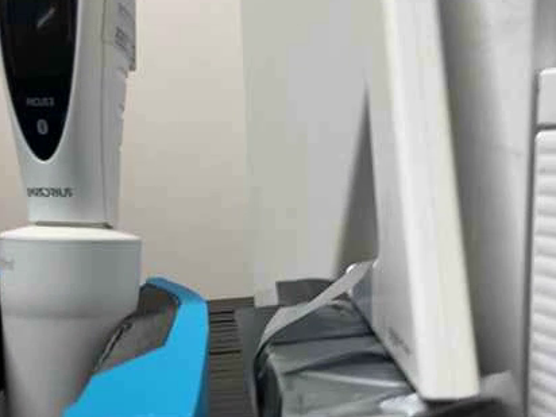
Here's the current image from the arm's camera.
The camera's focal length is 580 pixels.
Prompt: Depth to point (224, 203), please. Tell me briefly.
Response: In camera coordinates, point (224, 203) has a depth of 93.0 cm.

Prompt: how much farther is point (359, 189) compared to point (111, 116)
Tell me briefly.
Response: From the viewpoint, point (359, 189) is farther than point (111, 116) by approximately 21.6 cm.

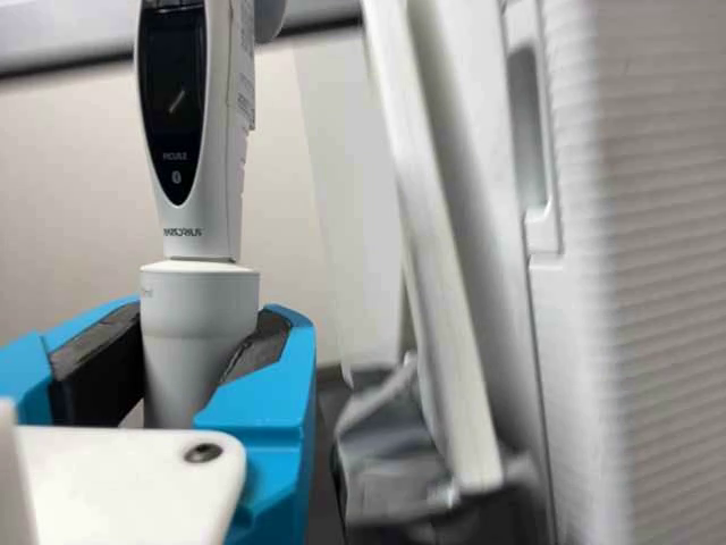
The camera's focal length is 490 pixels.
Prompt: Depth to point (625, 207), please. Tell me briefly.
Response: In camera coordinates, point (625, 207) has a depth of 19.7 cm.

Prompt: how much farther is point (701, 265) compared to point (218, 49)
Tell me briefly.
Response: From the viewpoint, point (701, 265) is farther than point (218, 49) by approximately 10.2 cm.

